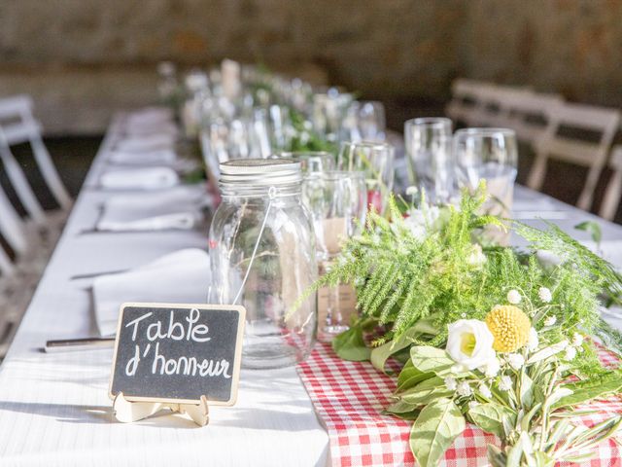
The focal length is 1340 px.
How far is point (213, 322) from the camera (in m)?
0.998
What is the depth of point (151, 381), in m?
0.990
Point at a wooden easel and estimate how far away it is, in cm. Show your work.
Location: (153, 408)
Opposite edges: (113, 408), (208, 412)
Size in the image = sqrt((208 - 113)^2 + (412 - 408)^2) = 95 px
Real size ≈ 7.0 cm
Distance = focal length * real size / size in the image = 1340 * 7.0 / 95 = 98.7 cm
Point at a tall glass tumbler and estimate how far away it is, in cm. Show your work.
Location: (331, 235)
Opposite edges: (331, 339), (335, 171)
Size in the image = sqrt((335 - 331)^2 + (339 - 171)^2) = 168 px
Real size ≈ 14.7 cm
Distance = focal length * real size / size in the image = 1340 * 14.7 / 168 = 117.2 cm
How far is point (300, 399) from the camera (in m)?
1.026
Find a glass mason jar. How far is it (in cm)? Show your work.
Location: (265, 260)
Opposite edges: (254, 159), (277, 367)
Size in the image = sqrt((277 - 254)^2 + (367 - 159)^2) = 209 px
Real size ≈ 17.1 cm
Distance = focal length * real size / size in the image = 1340 * 17.1 / 209 = 109.6 cm
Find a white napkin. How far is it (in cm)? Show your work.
Location: (153, 285)
Opposite edges: (94, 305), (209, 266)
Size in the image = sqrt((209 - 94)^2 + (305 - 266)^2) = 121 px
Real size ≈ 11.9 cm
Distance = focal length * real size / size in the image = 1340 * 11.9 / 121 = 131.8 cm
